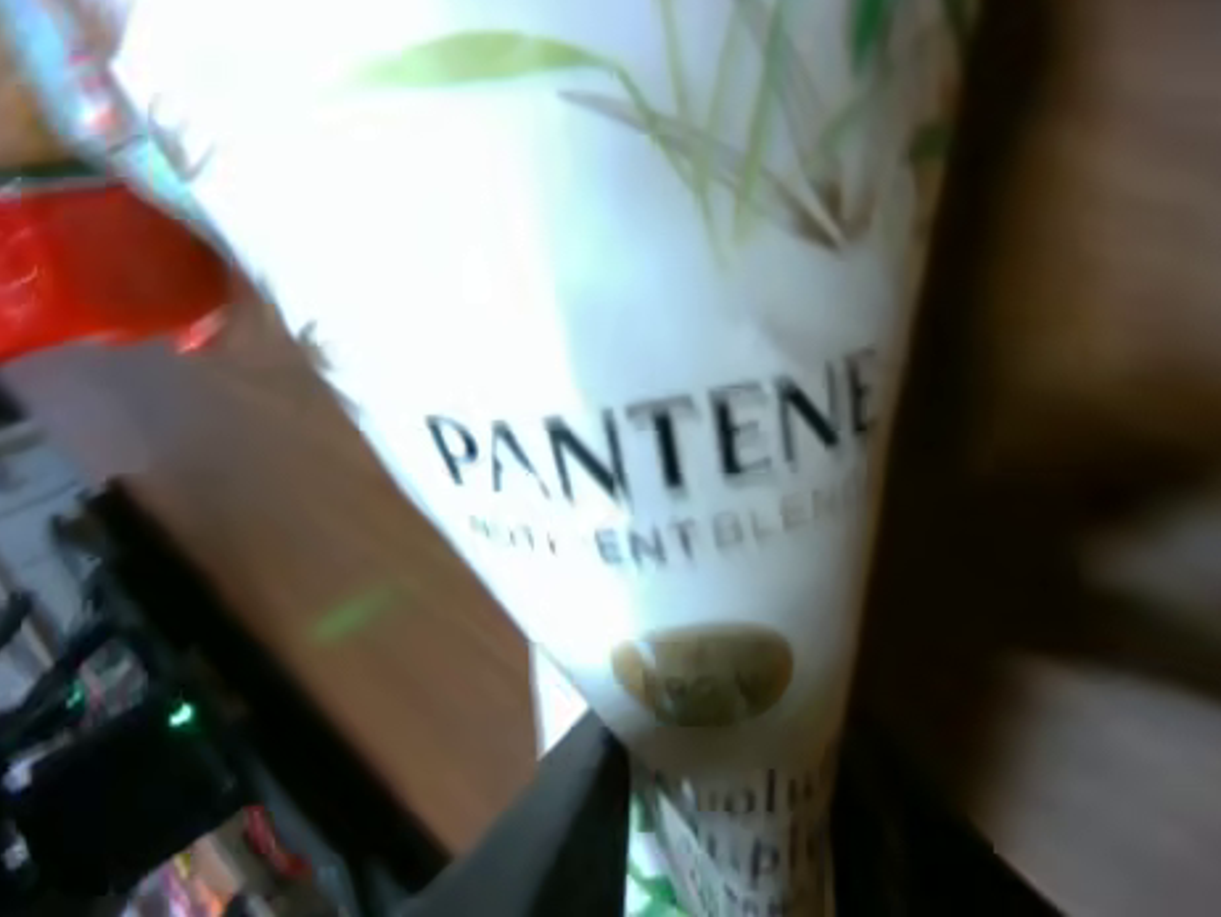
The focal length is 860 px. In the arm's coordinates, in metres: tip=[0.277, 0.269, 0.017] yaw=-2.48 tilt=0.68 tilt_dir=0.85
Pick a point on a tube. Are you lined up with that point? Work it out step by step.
Tube: pixel (561, 178)
Where the gripper would land, going straight down: (730, 752)
Error right in the image ≈ -0.008 m
Error up in the image ≈ 0.063 m
Image right, in the arm's axes = (cos(yaw), sin(yaw)) = (cos(-2.48), sin(-2.48)) = (-0.789, -0.614)
Image up, in the arm's axes = (-sin(yaw), cos(yaw)) = (0.614, -0.789)
Move = error right · image right + error up · image up = -0.008 · (-0.789, -0.614) + 0.063 · (0.614, -0.789) = (0.045, -0.045) m
Goal = tip + move = (0.277, 0.269) + (0.045, -0.045) = (0.322, 0.224) m
Length of the move = √(0.045² + (-0.045)²) = 0.064 m
Lined up (within 0.02 m)? 0.064 ≥ 0.02, so no
